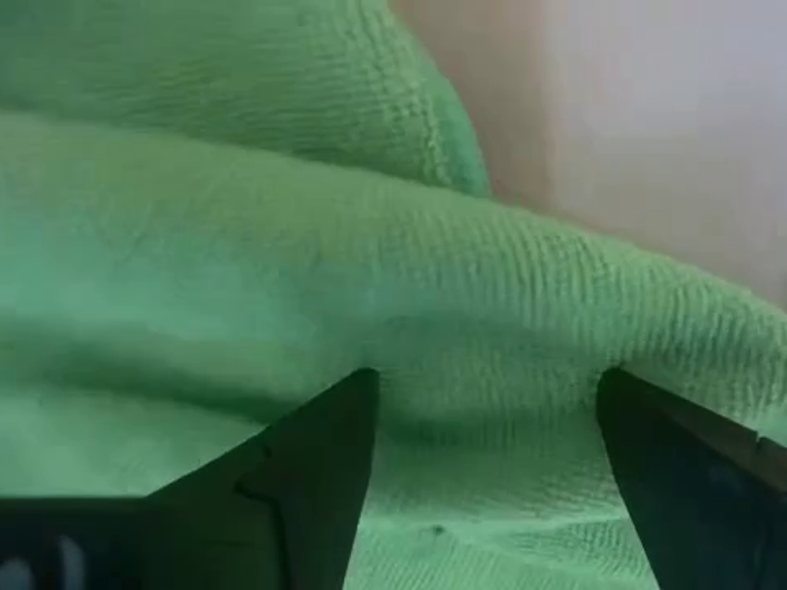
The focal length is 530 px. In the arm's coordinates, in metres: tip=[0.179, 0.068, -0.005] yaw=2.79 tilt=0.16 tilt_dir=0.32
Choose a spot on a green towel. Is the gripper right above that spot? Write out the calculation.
Green towel: at (168, 271)
Where the gripper would land: (489, 388)
Offset right in the picture ≈ -0.059 m
Offset up in the picture ≈ 0.026 m
Picture right, in the arm's axes = (cos(yaw), sin(yaw)) = (cos(2.79), sin(2.79)) = (-0.939, 0.344)
Picture up, in the arm's axes = (-sin(yaw), cos(yaw)) = (-0.344, -0.939)
Move = offset right × picture right + offset up × picture up = -0.059 × (-0.939, 0.344) + 0.026 × (-0.344, -0.939) = (0.046, -0.045) m
New position = tip + move = (0.179, 0.068) + (0.046, -0.045) = (0.225, 0.023) m
Distance to move = √(0.046² + (-0.045)²) = 0.064 m
Lined up (within 0.02 m)? 0.064 ≥ 0.02, so no
